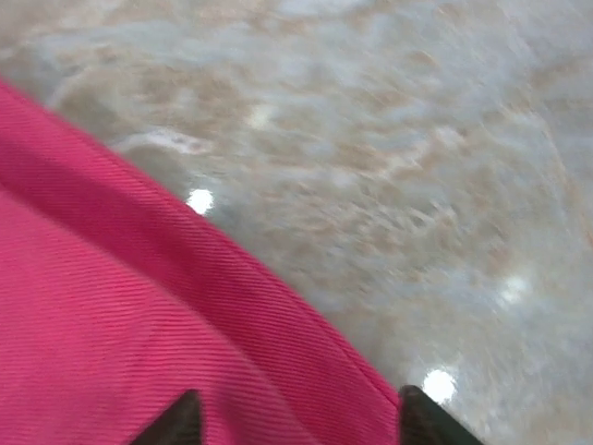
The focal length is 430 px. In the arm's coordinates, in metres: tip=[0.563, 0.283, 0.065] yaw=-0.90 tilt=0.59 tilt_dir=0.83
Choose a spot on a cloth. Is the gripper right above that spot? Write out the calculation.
Cloth: pixel (96, 301)
Where the gripper would land: (314, 381)
Offset right in the image ≈ -0.070 m
Offset up in the image ≈ 0.026 m
Image right, in the arm's axes = (cos(yaw), sin(yaw)) = (cos(-0.90), sin(-0.90)) = (0.622, -0.783)
Image up, in the arm's axes = (-sin(yaw), cos(yaw)) = (0.783, 0.622)
Move = offset right × image right + offset up × image up = -0.070 × (0.622, -0.783) + 0.026 × (0.783, 0.622) = (-0.023, 0.071) m
Goal = tip + move = (0.563, 0.283) + (-0.023, 0.071) = (0.540, 0.354) m
Distance to move = √((-0.023)² + 0.071²) = 0.075 m
Lined up (within 0.02 m)? 0.075 ≥ 0.02, so no
